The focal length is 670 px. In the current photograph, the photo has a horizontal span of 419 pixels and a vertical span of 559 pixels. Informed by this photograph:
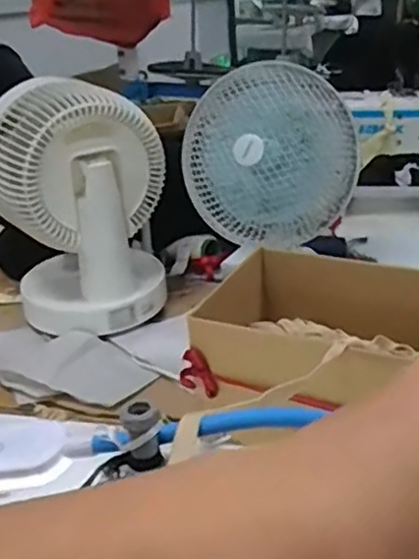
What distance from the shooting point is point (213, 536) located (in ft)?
0.632

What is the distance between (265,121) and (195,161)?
110mm

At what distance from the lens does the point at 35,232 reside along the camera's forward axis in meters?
0.864

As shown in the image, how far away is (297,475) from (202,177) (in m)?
0.653

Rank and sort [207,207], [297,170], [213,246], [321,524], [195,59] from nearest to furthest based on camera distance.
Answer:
1. [321,524]
2. [297,170]
3. [207,207]
4. [195,59]
5. [213,246]

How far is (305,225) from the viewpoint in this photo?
800 millimetres

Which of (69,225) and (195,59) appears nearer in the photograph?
(69,225)

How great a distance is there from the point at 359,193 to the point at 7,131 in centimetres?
78.5

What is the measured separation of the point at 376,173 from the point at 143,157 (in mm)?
956

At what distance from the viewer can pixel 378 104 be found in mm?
1171

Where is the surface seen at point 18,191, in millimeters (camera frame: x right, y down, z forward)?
(-227, -107, 816)

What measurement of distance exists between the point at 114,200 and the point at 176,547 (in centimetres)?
73.6

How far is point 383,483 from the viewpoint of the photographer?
0.639 feet

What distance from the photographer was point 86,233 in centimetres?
90.6

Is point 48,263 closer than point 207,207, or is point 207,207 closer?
point 207,207

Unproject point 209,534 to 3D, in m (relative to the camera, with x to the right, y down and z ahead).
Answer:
(0.000, 0.071, 0.193)

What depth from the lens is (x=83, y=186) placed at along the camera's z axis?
861 millimetres

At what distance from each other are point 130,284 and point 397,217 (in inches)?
23.22

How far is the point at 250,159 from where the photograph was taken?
757 mm

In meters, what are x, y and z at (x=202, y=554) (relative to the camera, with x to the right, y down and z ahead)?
(-0.002, 0.076, 0.192)

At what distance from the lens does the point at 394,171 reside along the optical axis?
1.694 m

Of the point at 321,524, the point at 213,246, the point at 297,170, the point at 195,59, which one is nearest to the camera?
the point at 321,524
